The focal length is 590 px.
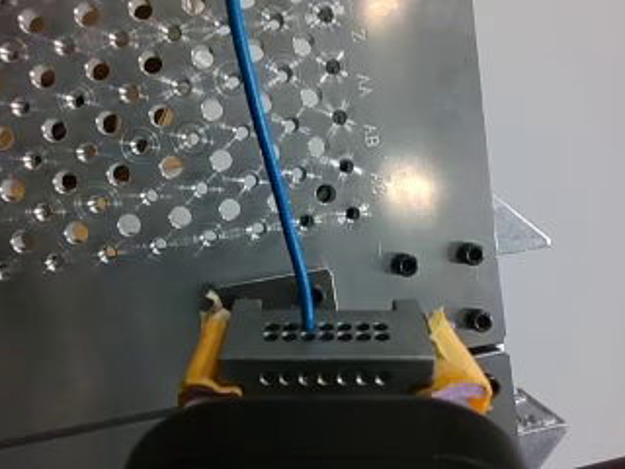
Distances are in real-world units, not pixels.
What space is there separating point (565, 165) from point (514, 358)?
0.103 metres

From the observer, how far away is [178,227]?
238mm

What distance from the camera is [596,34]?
0.283 meters

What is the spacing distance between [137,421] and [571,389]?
0.736 ft

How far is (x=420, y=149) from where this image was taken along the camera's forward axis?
24.9 cm

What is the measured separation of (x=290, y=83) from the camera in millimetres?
238

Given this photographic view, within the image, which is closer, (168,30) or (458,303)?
(168,30)

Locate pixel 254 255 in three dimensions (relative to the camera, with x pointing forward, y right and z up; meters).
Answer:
(0.243, -0.024, -0.009)

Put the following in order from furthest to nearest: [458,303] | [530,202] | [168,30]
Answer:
[530,202] > [458,303] > [168,30]

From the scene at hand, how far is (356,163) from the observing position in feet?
0.805

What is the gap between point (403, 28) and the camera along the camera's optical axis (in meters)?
0.243

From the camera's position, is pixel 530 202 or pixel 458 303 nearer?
pixel 458 303

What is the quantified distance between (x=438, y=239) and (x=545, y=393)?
0.125 metres

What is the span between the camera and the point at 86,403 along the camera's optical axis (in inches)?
9.43

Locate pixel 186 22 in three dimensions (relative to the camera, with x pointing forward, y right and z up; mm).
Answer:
(230, -49, 82)

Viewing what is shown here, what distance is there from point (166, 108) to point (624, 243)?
0.772 feet

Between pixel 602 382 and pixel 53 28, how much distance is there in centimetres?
31.3

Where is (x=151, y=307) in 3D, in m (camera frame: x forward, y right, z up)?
(0.239, -0.066, -0.030)

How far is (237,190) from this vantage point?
0.240 metres

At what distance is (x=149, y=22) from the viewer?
0.750 feet

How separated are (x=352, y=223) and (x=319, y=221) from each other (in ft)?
0.047

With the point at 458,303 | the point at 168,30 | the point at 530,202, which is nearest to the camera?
the point at 168,30
